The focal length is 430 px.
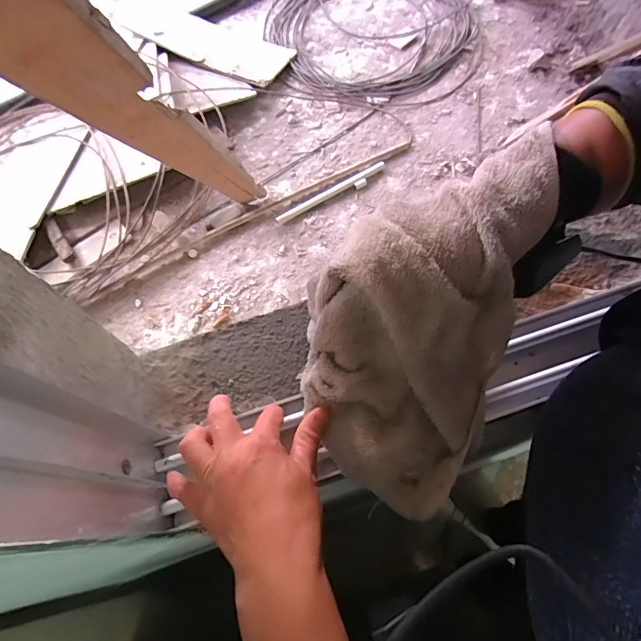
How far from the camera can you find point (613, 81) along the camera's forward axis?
11.23 inches

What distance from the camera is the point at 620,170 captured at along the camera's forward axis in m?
0.277

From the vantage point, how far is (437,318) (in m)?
0.260

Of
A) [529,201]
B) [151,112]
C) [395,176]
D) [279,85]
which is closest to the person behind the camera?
[529,201]

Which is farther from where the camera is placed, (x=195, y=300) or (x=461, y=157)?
(x=461, y=157)

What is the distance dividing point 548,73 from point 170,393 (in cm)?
217.7

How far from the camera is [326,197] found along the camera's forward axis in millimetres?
1653

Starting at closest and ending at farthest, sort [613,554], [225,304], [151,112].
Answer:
[613,554]
[151,112]
[225,304]

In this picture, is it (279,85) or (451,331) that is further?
(279,85)

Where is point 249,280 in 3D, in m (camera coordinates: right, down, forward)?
(-0.256, -0.145, 1.551)

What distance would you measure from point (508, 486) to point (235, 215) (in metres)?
1.288

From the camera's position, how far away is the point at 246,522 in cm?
25.4

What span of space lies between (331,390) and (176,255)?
143.7 centimetres

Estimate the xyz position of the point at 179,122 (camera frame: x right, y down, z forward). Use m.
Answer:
(-0.236, -0.330, 0.710)

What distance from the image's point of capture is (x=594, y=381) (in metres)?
0.287

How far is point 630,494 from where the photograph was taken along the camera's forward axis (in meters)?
0.227

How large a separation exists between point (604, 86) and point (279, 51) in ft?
7.046

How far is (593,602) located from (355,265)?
0.210 meters

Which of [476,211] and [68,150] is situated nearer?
[476,211]

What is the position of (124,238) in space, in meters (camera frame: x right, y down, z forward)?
(-0.757, -0.316, 1.655)

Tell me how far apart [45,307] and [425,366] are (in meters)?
0.252

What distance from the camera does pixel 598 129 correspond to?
276 mm

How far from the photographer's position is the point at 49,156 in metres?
1.688
